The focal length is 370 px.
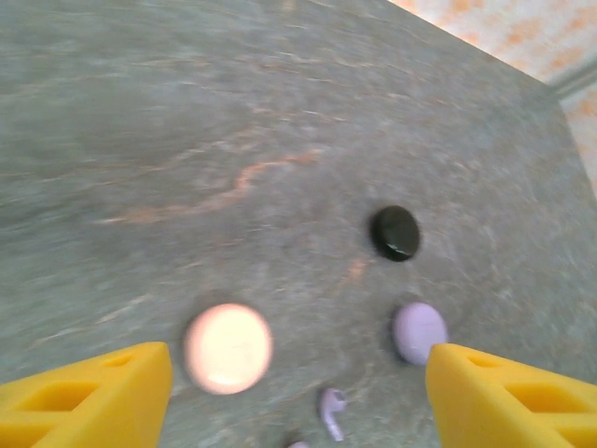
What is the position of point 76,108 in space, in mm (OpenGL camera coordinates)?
(-131, 70, -220)

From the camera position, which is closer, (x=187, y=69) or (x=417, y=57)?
(x=187, y=69)

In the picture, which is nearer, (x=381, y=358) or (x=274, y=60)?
(x=381, y=358)

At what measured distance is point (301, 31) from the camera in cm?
35.2

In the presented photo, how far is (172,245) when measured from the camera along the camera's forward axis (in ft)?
0.73

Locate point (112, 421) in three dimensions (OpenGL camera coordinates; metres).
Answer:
(-0.033, -0.036, -0.067)

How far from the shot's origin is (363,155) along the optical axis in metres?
0.34

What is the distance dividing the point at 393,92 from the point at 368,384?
29.7cm

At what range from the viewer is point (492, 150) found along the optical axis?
477 mm

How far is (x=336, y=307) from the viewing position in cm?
27.3

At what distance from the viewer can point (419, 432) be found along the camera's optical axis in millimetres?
276

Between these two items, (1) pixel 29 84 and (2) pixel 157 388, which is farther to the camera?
(1) pixel 29 84

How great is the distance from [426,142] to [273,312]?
0.884 ft

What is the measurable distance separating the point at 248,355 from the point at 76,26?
9.24 inches

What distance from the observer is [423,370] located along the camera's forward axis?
298 mm

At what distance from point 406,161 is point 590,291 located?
0.35m

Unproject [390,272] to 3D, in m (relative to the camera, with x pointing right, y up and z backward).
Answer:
(0.082, -0.040, -0.313)

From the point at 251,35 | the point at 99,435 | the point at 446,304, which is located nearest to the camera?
the point at 99,435

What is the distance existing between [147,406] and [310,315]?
18.3cm

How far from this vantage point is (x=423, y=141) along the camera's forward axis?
1.310 feet

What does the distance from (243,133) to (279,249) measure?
9.3cm

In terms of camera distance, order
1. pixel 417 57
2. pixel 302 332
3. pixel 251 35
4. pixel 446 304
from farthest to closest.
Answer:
1. pixel 417 57
2. pixel 446 304
3. pixel 251 35
4. pixel 302 332

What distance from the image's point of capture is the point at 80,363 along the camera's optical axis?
75 mm
